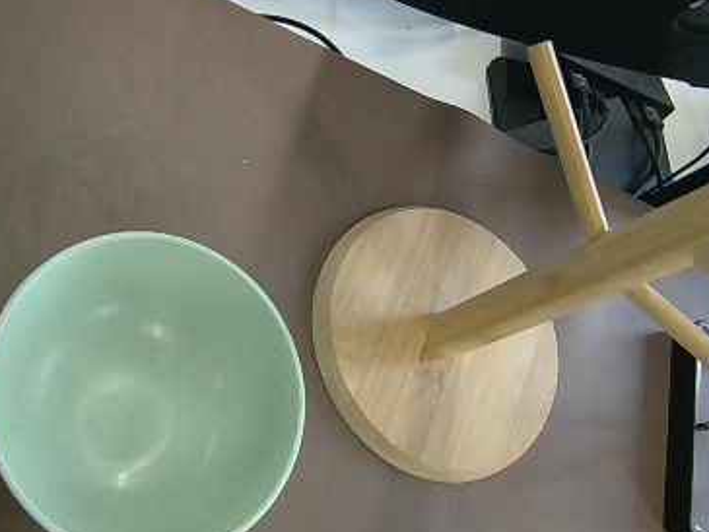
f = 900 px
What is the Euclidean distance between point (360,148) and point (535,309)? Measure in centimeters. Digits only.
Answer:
15.4
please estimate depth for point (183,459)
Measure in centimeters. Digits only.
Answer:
39.5
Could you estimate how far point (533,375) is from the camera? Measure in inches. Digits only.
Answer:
20.1
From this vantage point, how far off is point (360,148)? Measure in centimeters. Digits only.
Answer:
51.8
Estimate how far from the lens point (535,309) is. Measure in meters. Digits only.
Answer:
0.416
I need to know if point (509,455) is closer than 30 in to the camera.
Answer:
Yes
